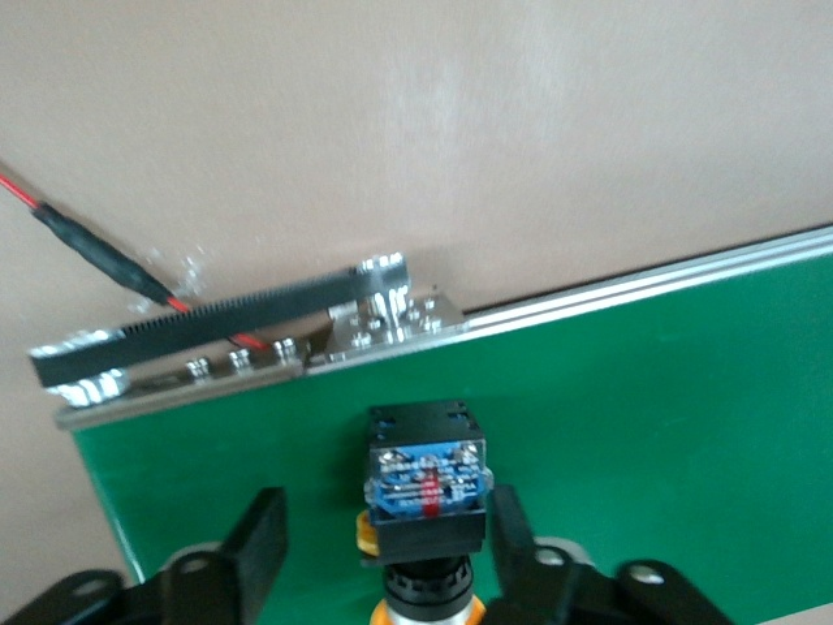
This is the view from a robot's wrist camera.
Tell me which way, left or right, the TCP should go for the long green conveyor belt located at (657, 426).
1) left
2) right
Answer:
2)
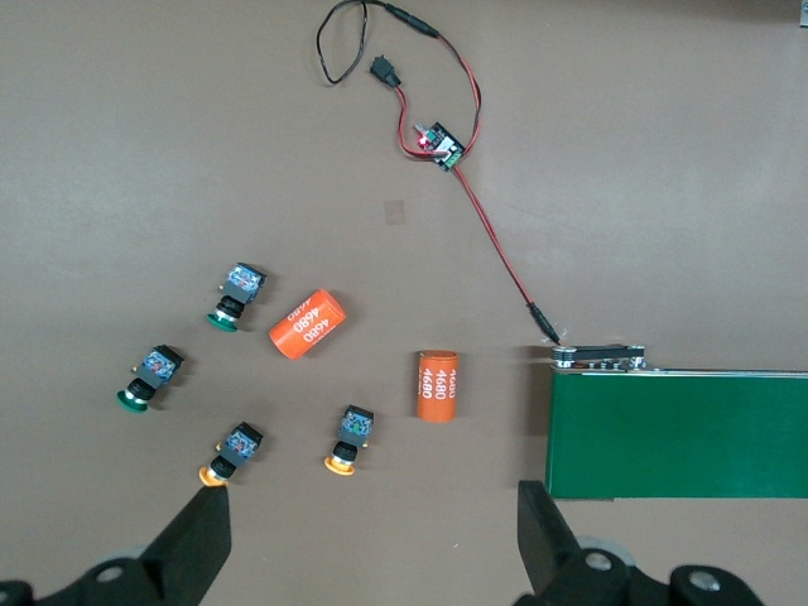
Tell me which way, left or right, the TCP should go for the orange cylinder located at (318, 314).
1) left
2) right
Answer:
1)
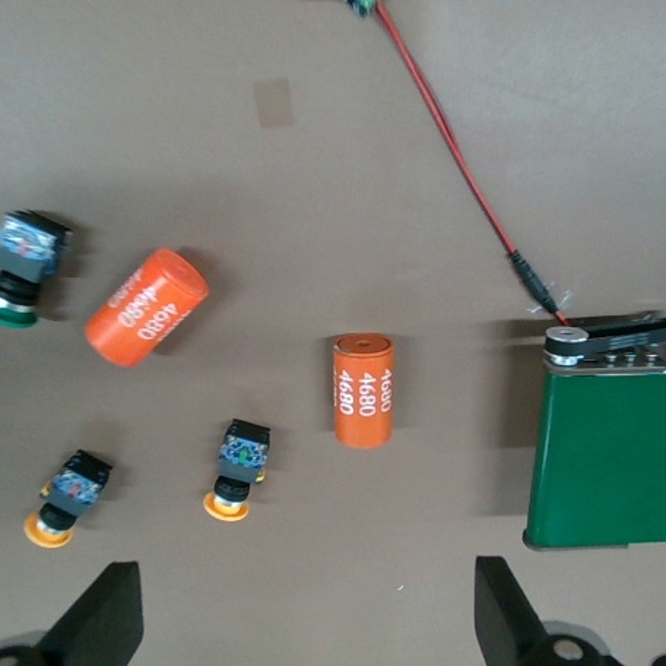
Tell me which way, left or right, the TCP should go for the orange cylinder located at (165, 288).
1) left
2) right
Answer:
1)
